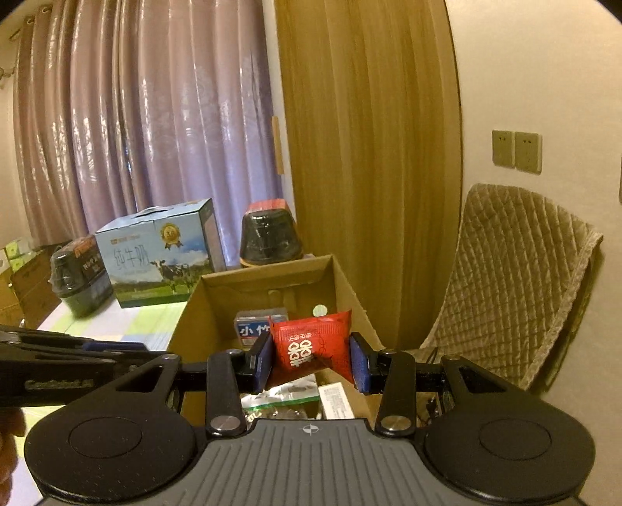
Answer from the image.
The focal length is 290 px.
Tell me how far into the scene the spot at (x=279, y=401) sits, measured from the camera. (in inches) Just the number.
11
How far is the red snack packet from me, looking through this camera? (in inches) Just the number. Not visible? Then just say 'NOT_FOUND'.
5
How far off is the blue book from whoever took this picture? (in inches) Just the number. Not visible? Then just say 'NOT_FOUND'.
NOT_FOUND
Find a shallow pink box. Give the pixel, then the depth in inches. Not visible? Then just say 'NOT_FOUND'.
NOT_FOUND
